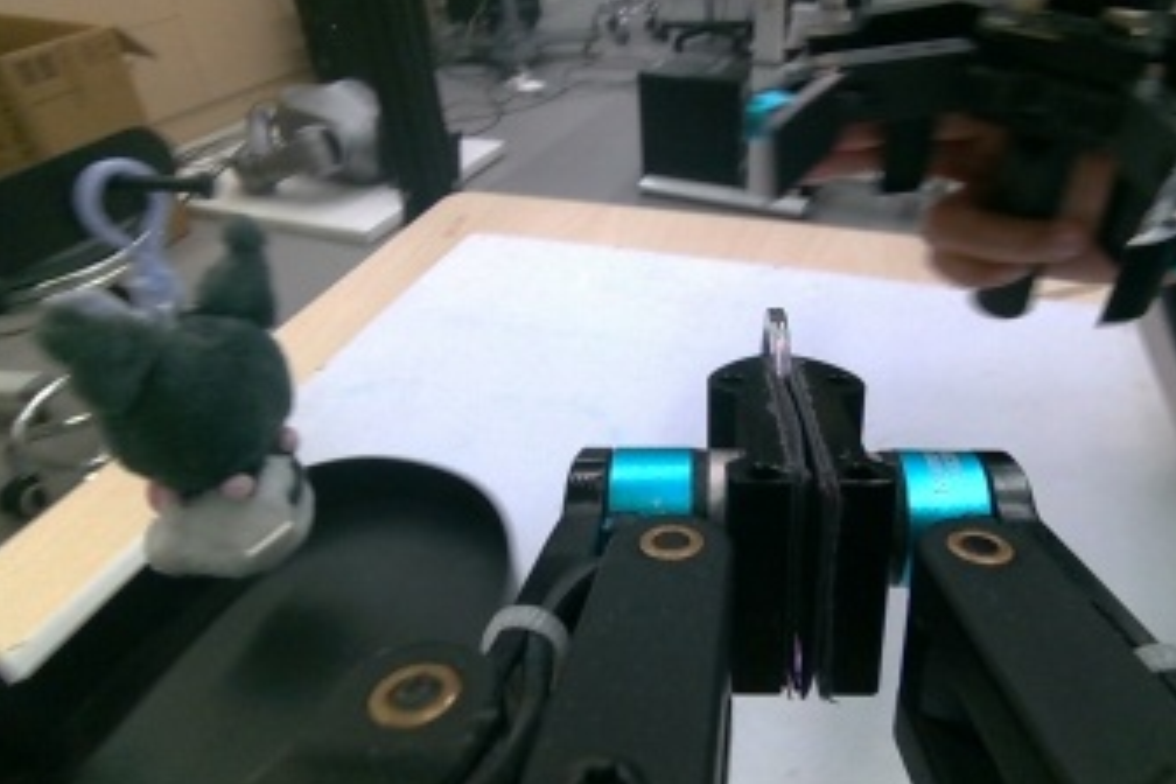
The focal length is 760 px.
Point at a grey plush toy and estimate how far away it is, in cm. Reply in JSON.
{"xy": [180, 376], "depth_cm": 24.9}
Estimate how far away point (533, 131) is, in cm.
272.0
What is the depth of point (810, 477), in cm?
8.3
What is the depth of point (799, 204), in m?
2.176
